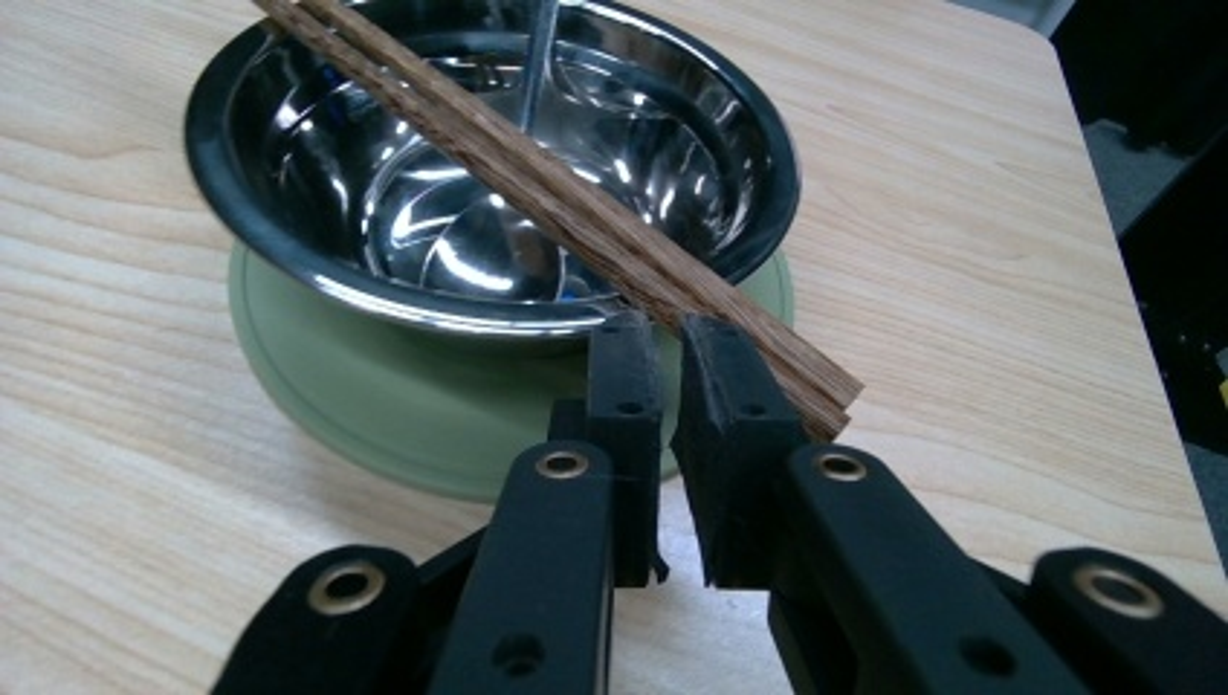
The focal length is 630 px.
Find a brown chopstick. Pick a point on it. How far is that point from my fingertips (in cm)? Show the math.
Where the fingertips would meet: at (662, 383), depth ~ 11.2 cm
Brown chopstick: at (667, 282), depth ~ 10.7 cm
Forward = object depth - fingertip depth = 10.7 - 11.2 = -0.5 cm
Right of the fingertips ~ 0.0 cm
Down from the fingertips ~ -1.8 cm
Straight-line distance = sqrt(forward**2 + right**2 + down**2) = sqrt((-0.5)**2 + 0.0**2 + (-1.8)**2) = 1.9 cm
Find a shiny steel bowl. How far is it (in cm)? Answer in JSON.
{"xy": [331, 186], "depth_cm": 16.2}
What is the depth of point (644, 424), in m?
0.08
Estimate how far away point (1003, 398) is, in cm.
18.7
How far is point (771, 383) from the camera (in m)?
0.08
